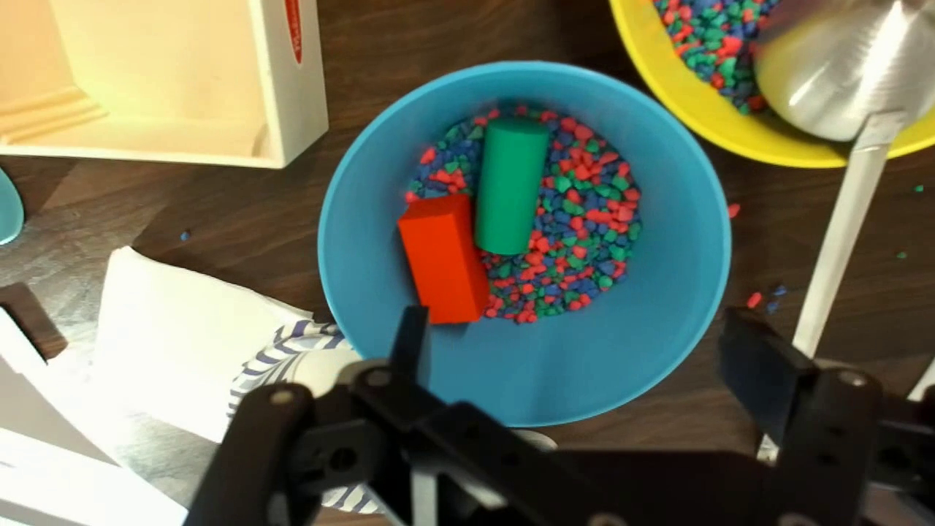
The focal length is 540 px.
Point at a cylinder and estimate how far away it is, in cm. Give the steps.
Location: (512, 185)
Edges: (500, 254), (520, 118)
Span in the image = sqrt((520 - 500)^2 + (254 - 118)^2) = 137 px
Physical span ≈ 6.4 cm
Distance from the camera = focal length * physical span / span in the image = 540 * 6.4 / 137 = 25.2 cm
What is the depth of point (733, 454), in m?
0.095
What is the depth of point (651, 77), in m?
0.189
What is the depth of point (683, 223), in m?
0.239
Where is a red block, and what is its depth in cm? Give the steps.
Location: (447, 265)
Edges: (430, 198), (461, 323)
Span in the image = sqrt((461 - 430)^2 + (323 - 198)^2) = 129 px
Physical span ≈ 6.5 cm
Distance from the camera = focal length * physical span / span in the image = 540 * 6.5 / 129 = 27.2 cm
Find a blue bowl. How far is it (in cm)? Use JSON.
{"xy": [675, 256], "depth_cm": 24.9}
